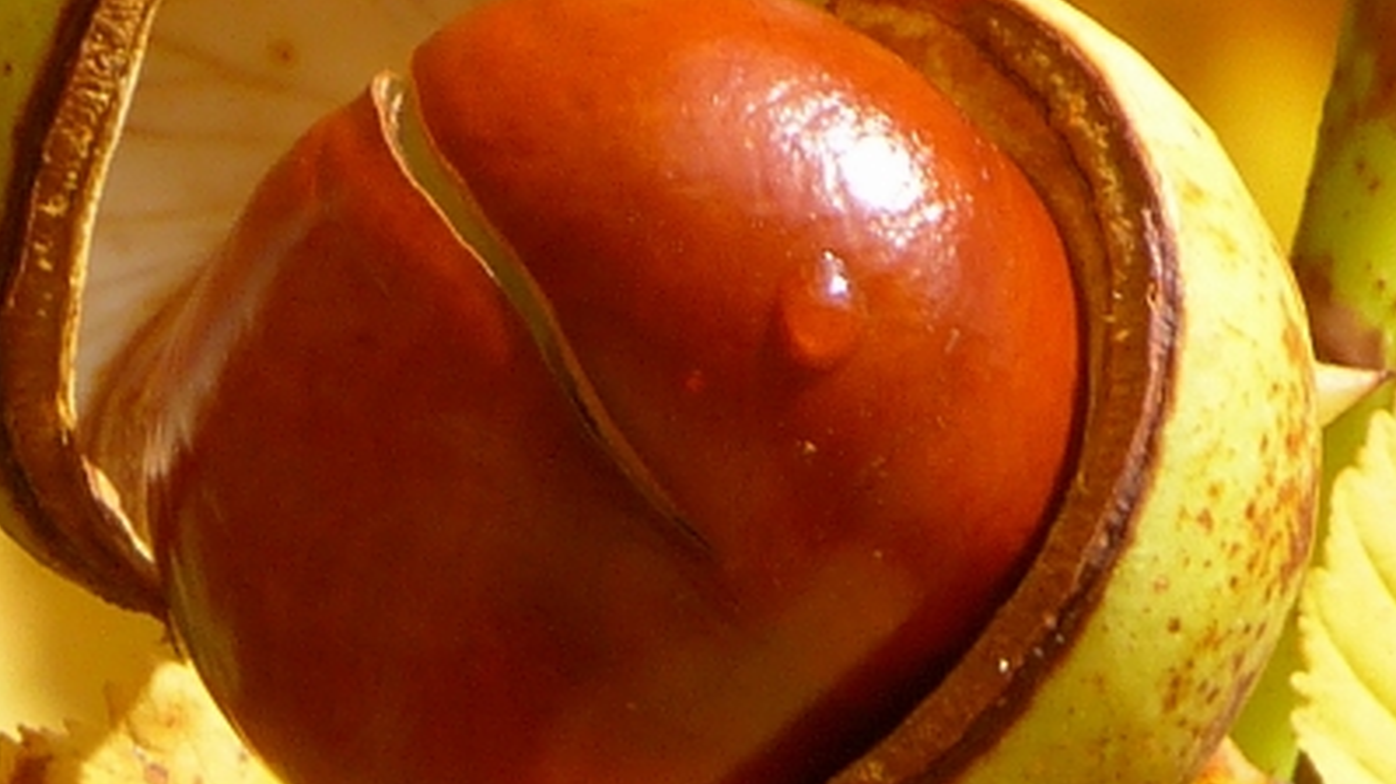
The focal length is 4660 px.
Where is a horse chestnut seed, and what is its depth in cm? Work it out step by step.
Location: (614, 428)
Edge pixels: (236, 722), (977, 134)
Span in the image = √((977 - 236)² + (722 - 134)²) = 946 px
Physical span ≈ 3.1 cm
Depth = focal length × physical span / span in the image = 4660 × 3.1 / 946 = 15.3 cm
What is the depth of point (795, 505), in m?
0.153
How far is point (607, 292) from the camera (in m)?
0.153
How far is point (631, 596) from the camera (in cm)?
15.3
